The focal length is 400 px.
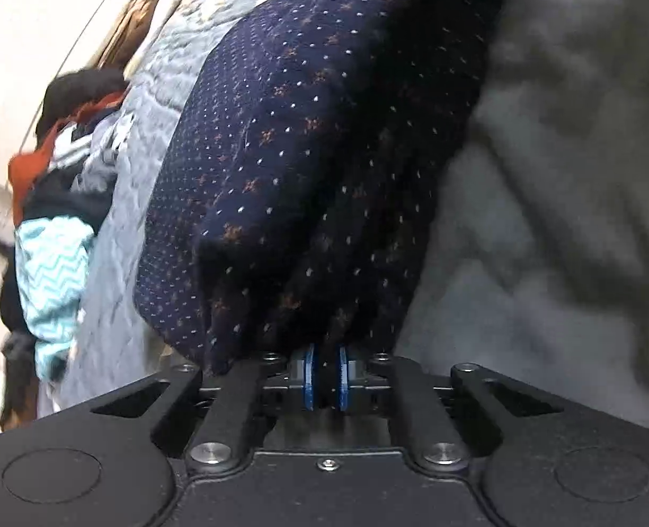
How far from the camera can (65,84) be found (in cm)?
108.0

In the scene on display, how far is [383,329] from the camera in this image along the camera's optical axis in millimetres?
137

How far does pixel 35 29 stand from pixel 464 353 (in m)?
1.877

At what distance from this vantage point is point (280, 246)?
0.394ft

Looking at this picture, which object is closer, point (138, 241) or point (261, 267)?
point (261, 267)

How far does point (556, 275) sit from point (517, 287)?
13 millimetres

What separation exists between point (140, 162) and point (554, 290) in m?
0.541

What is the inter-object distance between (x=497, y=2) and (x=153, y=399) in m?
0.198

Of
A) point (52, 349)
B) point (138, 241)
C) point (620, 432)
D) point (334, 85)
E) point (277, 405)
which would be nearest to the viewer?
point (620, 432)

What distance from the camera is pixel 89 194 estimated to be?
540mm

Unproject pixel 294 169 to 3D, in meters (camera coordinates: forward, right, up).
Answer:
(0.121, -0.009, 0.029)

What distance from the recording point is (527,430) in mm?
64

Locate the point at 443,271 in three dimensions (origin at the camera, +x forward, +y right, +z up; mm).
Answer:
(134, 42, -3)

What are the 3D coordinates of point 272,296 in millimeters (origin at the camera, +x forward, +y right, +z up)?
(126, -17, -11)

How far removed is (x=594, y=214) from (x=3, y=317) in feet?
2.789

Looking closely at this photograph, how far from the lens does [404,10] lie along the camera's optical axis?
127 mm

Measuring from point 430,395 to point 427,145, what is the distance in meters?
0.096

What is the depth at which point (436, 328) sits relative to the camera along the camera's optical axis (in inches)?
5.10

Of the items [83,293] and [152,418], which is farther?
[83,293]

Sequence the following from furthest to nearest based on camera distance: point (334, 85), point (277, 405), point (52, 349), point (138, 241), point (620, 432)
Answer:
1. point (52, 349)
2. point (138, 241)
3. point (334, 85)
4. point (277, 405)
5. point (620, 432)

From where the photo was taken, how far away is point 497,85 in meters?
0.136

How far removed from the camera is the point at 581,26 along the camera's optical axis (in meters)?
0.109

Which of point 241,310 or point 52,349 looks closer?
point 241,310
